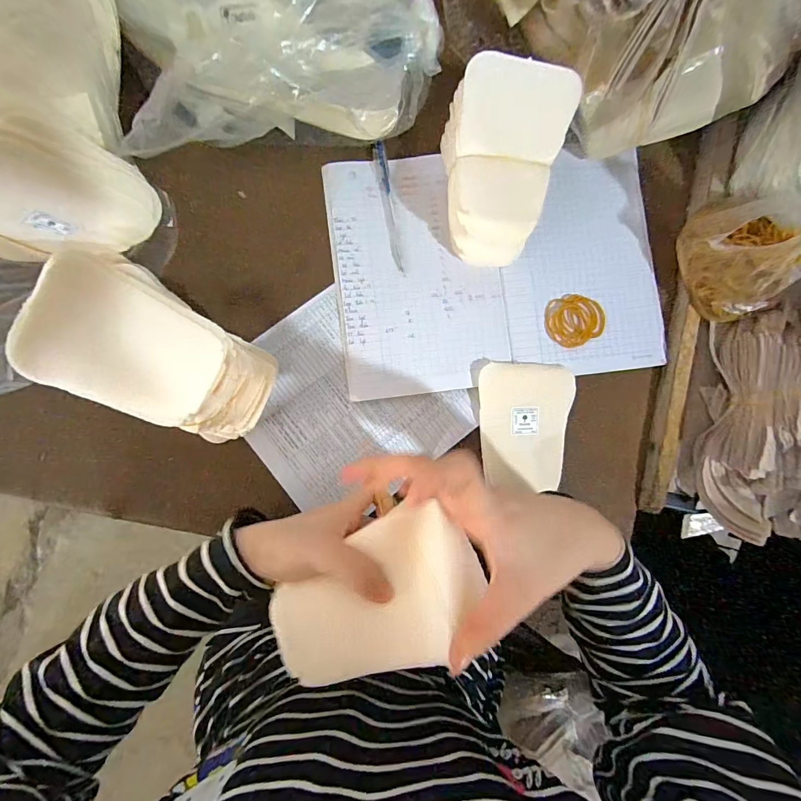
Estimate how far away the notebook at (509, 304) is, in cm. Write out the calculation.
Edge pixels: (336, 282), (650, 247)
Real span ≈ 33.6 cm
Span in pixels = √((650 − 336)² + (282 − 247)²) = 316 px
Focal length ≈ 390 px
Distance = focal length × real span ÷ span in pixels = 390 × 33.6 ÷ 316 = 41.5 cm
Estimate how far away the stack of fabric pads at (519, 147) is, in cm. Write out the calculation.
Edge pixels: (532, 59), (463, 261)
Real span ≈ 20.3 cm
Span in pixels = √((532 − 463)² + (261 − 59)²) = 213 px
Distance = focal length × real span ÷ span in pixels = 390 × 20.3 ÷ 213 = 37.2 cm
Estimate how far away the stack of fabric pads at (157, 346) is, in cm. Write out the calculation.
Edge pixels: (25, 302), (273, 387)
Real span ≈ 22.8 cm
Span in pixels = √((273 − 25)² + (387 − 302)²) = 262 px
Distance = focal length × real span ÷ span in pixels = 390 × 22.8 ÷ 262 = 33.9 cm
